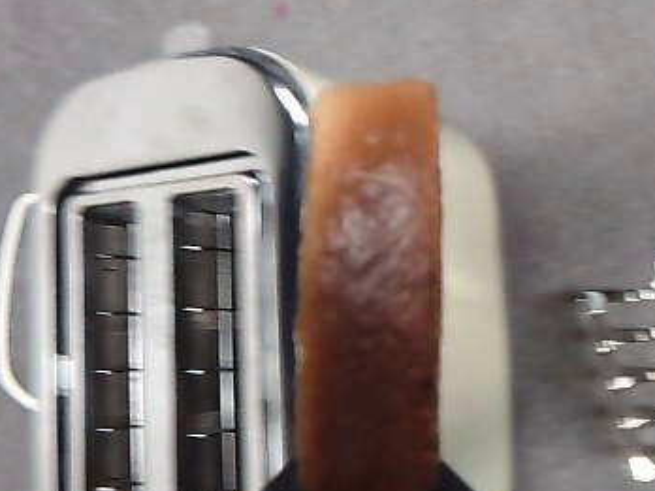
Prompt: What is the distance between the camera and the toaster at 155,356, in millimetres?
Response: It's about 341 mm away.

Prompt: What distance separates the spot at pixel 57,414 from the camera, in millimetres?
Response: The spot at pixel 57,414 sits about 371 mm away.

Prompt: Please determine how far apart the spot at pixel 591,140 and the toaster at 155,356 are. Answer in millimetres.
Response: Straight line: 238 mm.

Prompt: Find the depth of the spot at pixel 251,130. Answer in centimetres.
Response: Estimated at 31 cm.

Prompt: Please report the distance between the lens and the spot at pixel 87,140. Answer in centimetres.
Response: About 37 cm from the camera.

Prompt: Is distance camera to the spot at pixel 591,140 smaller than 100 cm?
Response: yes

